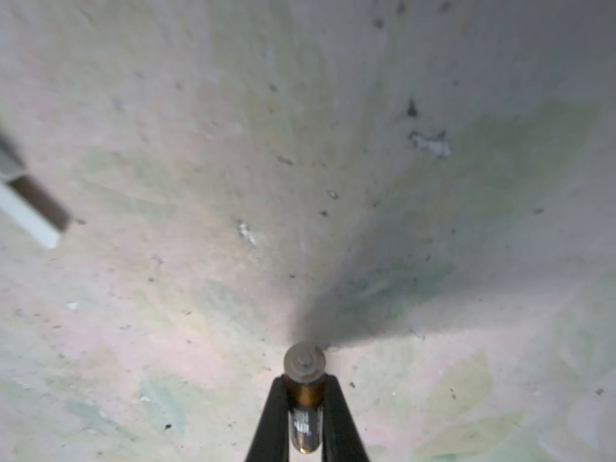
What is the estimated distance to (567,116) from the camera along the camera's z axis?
0.06m

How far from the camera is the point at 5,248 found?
97 millimetres

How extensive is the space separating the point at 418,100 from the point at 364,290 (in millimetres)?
56

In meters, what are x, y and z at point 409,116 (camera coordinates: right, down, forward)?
(0.025, -0.027, 0.067)

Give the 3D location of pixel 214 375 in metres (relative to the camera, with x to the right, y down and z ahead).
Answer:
(-0.045, 0.064, 0.120)

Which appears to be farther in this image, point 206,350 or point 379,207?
point 206,350

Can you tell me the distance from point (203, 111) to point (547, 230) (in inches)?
3.95

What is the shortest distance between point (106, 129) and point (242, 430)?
0.481ft

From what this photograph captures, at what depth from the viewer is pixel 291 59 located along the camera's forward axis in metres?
0.06

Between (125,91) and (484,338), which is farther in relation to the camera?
(484,338)

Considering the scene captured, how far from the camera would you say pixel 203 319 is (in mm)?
104

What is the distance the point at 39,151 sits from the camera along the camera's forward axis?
79 millimetres

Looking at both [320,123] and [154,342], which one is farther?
[154,342]

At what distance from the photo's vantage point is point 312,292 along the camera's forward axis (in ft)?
0.30

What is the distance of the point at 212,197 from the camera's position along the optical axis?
8.0cm

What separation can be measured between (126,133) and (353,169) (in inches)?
2.60

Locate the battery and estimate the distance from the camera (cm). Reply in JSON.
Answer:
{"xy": [304, 362], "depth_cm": 8.1}

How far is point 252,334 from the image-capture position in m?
0.10
